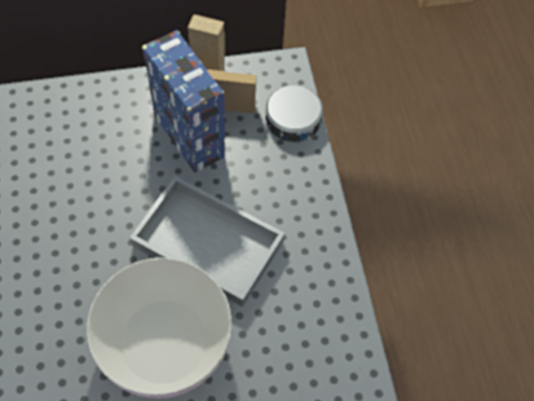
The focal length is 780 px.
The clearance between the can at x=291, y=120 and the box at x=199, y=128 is 7.9cm.
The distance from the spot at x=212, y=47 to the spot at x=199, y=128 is 16.6cm.
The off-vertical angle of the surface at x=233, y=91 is 0°.
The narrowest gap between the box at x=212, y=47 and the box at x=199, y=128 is 5.0cm.
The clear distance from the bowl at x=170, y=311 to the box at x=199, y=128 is 17.2cm.
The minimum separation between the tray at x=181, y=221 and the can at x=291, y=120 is 14.5cm.
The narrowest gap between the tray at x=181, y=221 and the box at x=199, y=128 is 3.1cm.
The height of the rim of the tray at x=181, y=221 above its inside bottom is 2.3cm.
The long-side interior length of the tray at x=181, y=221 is 16.6cm.
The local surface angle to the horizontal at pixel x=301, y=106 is 0°.
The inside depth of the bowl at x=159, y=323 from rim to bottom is 6.7cm.
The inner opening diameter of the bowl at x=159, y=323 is 17.2cm.
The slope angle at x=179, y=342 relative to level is 0°.
